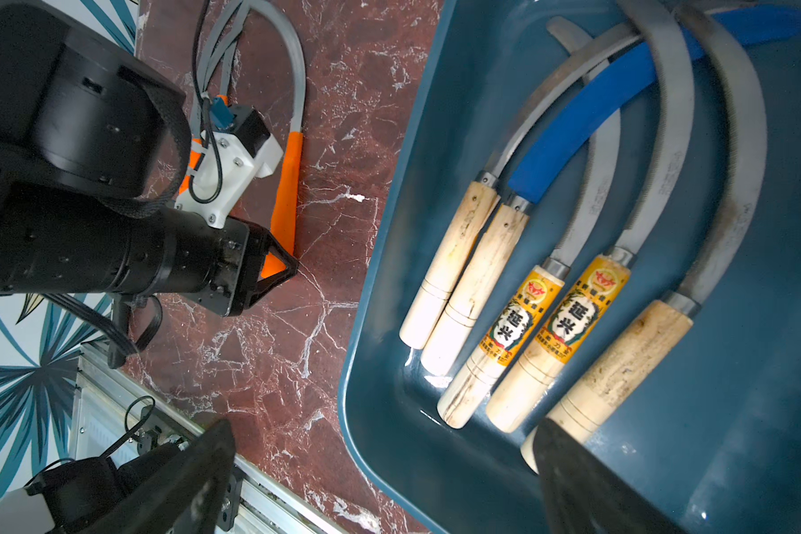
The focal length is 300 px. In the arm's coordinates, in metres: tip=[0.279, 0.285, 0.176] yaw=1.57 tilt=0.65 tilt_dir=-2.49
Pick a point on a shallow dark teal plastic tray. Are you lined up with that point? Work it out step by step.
Shallow dark teal plastic tray: pixel (710, 436)
Going straight down, the gripper lands at: (462, 344)
Error right in the picture ~ 0.142 m
Error up in the picture ~ -0.042 m
Picture right, in the arm's axes = (cos(yaw), sin(yaw)) = (cos(1.57), sin(1.57)) = (0.001, 1.000)
Picture up, in the arm's axes = (-sin(yaw), cos(yaw)) = (-1.000, 0.001)
Move = error right * picture right + error up * picture up = 0.142 * (0.001, 1.000) + (-0.042) * (-1.000, 0.001) = (0.042, 0.142) m
Goal = tip + move = (0.279, 0.285) + (0.042, 0.142) = (0.321, 0.427) m
Distance to move = sqrt(0.042**2 + 0.142**2) = 0.148 m
Lined up (within 0.02 m)? 0.148 >= 0.02, so no
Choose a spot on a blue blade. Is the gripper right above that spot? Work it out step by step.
Blue blade: pixel (612, 87)
Going straight down, the gripper lands at: (462, 344)
Error right in the picture ~ 0.094 m
Error up in the picture ~ 0.157 m
Picture right, in the arm's axes = (cos(yaw), sin(yaw)) = (cos(1.57), sin(1.57)) = (0.001, 1.000)
Picture up, in the arm's axes = (-sin(yaw), cos(yaw)) = (-1.000, 0.001)
Move = error right * picture right + error up * picture up = 0.094 * (0.001, 1.000) + 0.157 * (-1.000, 0.001) = (-0.157, 0.094) m
Goal = tip + move = (0.279, 0.285) + (-0.157, 0.094) = (0.122, 0.379) m
Distance to move = sqrt((-0.157)**2 + 0.094**2) = 0.183 m
Lined up (within 0.02 m)? 0.183 >= 0.02, so no
